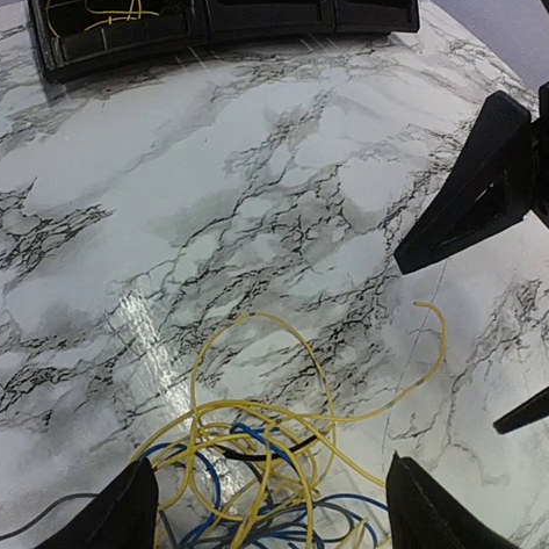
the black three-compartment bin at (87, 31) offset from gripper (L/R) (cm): left: 12.2
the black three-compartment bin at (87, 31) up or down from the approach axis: up
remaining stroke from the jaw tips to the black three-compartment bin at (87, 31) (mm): 192
